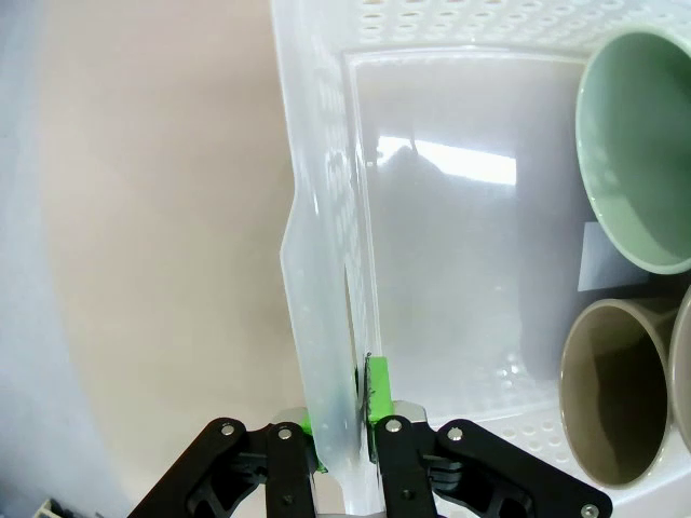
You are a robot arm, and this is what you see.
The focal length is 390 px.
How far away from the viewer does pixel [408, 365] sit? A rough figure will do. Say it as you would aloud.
Twenty-two centimetres
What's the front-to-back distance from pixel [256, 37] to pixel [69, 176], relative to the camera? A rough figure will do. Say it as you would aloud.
Three centimetres
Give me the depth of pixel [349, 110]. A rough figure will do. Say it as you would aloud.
Seventeen centimetres
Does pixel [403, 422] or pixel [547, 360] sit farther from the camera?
Pixel [547, 360]
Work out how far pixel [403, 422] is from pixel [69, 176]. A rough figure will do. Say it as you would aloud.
Twenty-two centimetres
